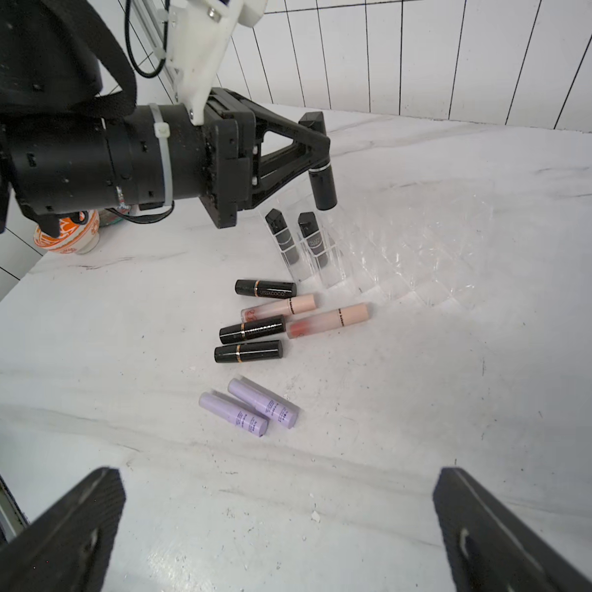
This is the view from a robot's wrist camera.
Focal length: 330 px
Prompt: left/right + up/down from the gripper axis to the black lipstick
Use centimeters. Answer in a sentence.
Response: To aim the arm at the black lipstick, jog it 3.6cm to the right and 3.9cm up.

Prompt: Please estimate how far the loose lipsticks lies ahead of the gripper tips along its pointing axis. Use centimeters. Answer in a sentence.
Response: Only counting the approach direction, the loose lipsticks are forward of the fingertip plane by 27.1cm.

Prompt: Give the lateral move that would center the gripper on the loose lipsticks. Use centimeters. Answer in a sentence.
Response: For the fingers to line up with the loose lipsticks, the hand should shift 3.4cm to the left.

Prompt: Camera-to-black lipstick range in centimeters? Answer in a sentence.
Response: The z-distance from the camera to the black lipstick is 28.2cm.

